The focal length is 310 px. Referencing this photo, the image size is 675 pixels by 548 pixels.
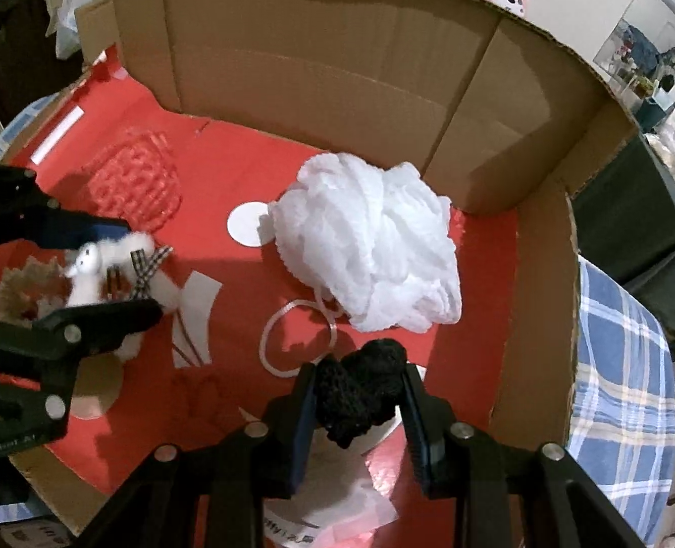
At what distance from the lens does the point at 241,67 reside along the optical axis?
16.8cm

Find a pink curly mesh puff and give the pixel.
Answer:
[137, 181]

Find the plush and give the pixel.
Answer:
[84,287]

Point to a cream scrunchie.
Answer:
[23, 287]

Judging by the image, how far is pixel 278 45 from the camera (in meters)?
0.15

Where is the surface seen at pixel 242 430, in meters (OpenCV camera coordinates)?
(-0.027, 0.042, 0.075)

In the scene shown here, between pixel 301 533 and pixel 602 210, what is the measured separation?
858mm

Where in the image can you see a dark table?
[660,227]

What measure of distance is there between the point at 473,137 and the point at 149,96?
25.8 centimetres

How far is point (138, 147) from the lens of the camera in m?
0.13

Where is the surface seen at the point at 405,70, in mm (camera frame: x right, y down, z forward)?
(34, -110, 138)

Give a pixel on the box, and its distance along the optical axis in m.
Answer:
(331,70), 0.153 m

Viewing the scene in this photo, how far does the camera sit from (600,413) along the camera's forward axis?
0.477ft

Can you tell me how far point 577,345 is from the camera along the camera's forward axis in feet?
0.28

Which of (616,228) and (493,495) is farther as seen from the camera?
(616,228)

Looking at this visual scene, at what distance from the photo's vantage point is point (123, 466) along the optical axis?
4.12 inches

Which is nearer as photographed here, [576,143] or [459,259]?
[576,143]

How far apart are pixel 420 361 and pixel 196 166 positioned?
19.1 centimetres

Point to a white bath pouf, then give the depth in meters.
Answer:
(372, 247), 0.108 meters

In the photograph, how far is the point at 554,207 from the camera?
132mm

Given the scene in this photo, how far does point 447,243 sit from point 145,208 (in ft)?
0.50

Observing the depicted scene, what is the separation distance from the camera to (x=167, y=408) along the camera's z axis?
124 millimetres

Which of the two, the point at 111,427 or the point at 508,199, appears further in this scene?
the point at 508,199
